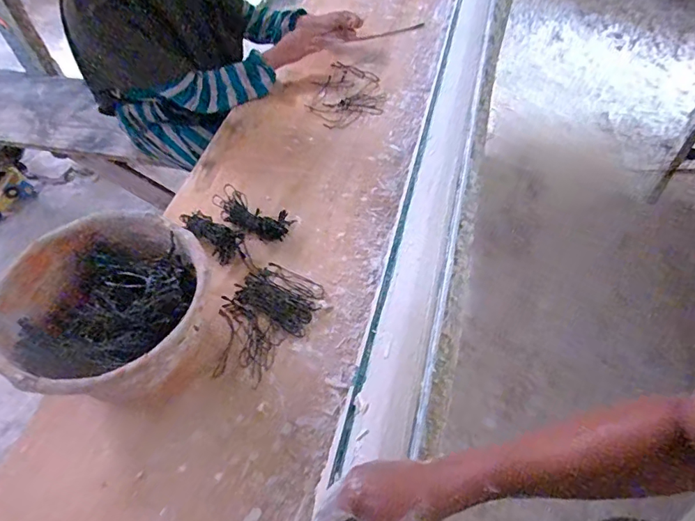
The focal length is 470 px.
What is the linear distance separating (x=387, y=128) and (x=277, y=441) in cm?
73.6

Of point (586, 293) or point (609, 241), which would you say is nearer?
point (586, 293)

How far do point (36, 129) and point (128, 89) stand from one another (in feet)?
1.759

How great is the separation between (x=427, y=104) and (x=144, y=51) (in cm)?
67.1

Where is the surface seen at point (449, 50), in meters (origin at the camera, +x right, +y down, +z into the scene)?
(0.253, -0.519, 1.157)

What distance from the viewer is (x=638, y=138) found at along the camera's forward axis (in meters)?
2.275

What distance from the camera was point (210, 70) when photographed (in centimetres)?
113.0

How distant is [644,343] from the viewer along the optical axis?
1.640m

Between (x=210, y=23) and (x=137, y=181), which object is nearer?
(x=210, y=23)

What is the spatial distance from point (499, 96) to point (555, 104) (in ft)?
1.142

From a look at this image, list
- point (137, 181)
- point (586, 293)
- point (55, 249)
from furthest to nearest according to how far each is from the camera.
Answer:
point (586, 293), point (137, 181), point (55, 249)

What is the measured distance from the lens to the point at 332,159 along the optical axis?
103.6cm

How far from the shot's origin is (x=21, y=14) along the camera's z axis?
182.0 centimetres

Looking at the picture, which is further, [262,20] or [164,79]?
[262,20]

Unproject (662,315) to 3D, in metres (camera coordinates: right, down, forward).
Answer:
(1.132, 0.196, 1.682)

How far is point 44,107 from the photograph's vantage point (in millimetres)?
1581

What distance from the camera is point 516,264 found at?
1.838 m

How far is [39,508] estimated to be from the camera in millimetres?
630

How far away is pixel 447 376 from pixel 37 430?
2.002ft

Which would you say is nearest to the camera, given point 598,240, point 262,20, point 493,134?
point 262,20

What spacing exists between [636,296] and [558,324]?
0.325 m

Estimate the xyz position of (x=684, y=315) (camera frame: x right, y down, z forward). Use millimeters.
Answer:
(1195, 194, 1662)

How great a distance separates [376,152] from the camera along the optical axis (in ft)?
3.395
